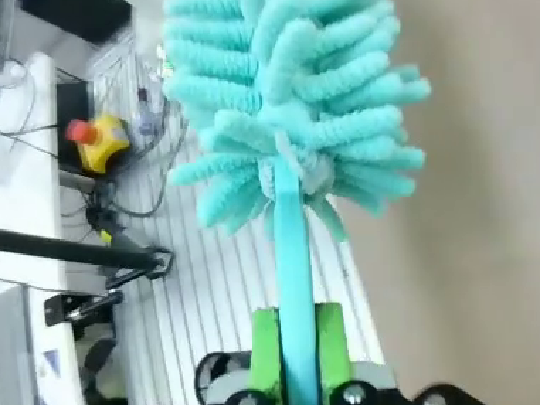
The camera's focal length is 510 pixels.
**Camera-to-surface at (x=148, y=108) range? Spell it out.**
thirty-four inches

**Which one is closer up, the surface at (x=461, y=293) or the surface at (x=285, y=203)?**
the surface at (x=285, y=203)

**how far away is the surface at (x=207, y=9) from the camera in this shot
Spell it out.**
six inches

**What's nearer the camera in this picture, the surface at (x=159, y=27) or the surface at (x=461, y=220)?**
the surface at (x=461, y=220)

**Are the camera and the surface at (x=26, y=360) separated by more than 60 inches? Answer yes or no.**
no

